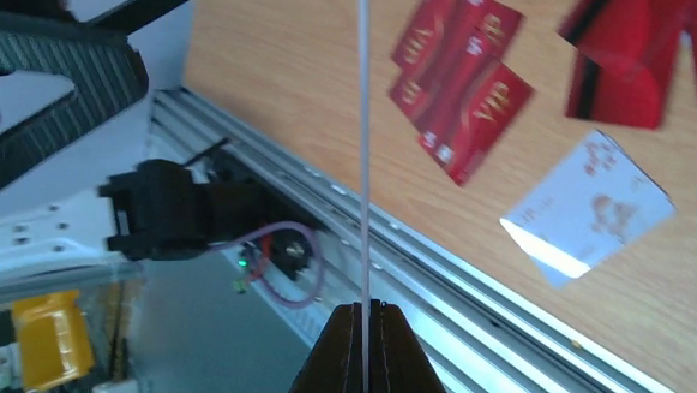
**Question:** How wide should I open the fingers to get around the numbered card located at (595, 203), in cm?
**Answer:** about 5.8 cm

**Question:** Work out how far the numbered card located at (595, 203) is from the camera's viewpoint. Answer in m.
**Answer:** about 0.274 m

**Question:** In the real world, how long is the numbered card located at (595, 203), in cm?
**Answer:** about 8.4 cm

